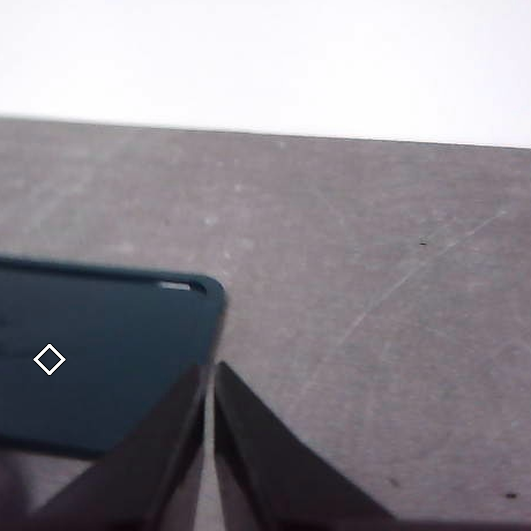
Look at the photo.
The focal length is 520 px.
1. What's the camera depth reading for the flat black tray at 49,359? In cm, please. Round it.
31 centimeters
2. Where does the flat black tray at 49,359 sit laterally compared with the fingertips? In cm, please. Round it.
left: 9 centimeters
